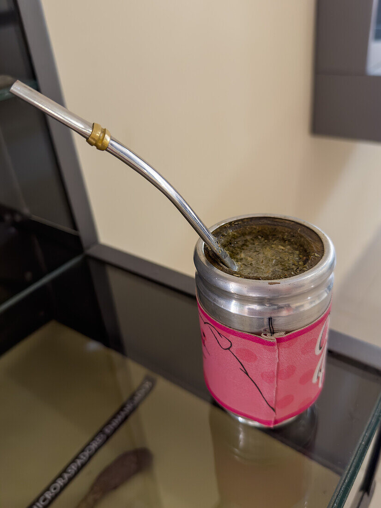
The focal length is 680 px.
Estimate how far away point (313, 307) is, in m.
0.367
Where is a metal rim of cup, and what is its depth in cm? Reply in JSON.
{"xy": [273, 284], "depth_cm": 35.1}
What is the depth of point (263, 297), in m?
0.353
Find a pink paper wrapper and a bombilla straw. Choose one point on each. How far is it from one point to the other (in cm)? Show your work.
Pink paper wrapper: at (264, 369), depth ≈ 37.8 cm
Bombilla straw: at (124, 156), depth ≈ 35.7 cm
Offset in the image plane ≈ 13.8 cm
Depth offset = 37.8 − 35.7 = 2.1 cm
Straight-line distance = √(offset in the image plane² + depth offset²) = √(13.8² + 2.1²) = 14.0 cm
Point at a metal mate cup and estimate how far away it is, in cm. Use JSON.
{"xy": [265, 330], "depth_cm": 36.4}
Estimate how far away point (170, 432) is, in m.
0.437
